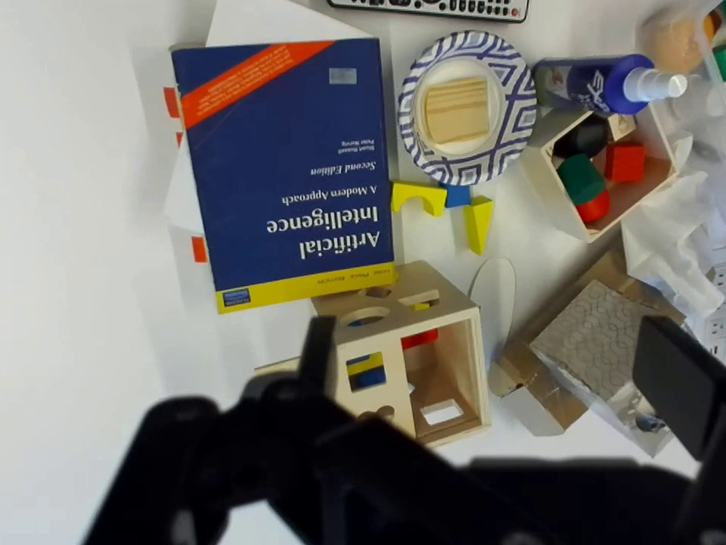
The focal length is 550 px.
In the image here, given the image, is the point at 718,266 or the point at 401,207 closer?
the point at 401,207

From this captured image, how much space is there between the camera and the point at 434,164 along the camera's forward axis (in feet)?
1.885

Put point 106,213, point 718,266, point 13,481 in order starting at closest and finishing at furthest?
point 106,213, point 13,481, point 718,266

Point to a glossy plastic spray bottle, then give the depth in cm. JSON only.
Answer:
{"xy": [584, 83], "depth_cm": 51.2}

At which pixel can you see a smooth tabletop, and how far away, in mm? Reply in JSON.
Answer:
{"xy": [44, 265], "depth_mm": 546}

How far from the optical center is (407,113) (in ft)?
1.798

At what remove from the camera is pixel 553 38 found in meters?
0.600

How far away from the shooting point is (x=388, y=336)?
497 mm

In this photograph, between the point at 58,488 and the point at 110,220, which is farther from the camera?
the point at 58,488

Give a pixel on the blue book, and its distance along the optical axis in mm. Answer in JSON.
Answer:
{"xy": [292, 166], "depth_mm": 524}

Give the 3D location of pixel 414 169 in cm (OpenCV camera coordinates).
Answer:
(5.6, -11.2, 60.1)

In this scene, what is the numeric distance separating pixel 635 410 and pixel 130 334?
1.721ft

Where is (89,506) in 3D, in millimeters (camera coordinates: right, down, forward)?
(-312, 267, 643)

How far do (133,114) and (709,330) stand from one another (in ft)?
2.664

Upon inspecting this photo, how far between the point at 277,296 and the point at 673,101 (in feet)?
1.659

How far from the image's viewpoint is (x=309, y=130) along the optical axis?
0.518 m

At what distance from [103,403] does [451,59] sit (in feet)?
1.696

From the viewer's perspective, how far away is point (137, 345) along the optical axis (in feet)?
1.955

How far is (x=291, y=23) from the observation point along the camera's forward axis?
48.5cm

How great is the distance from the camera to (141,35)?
19.72 inches
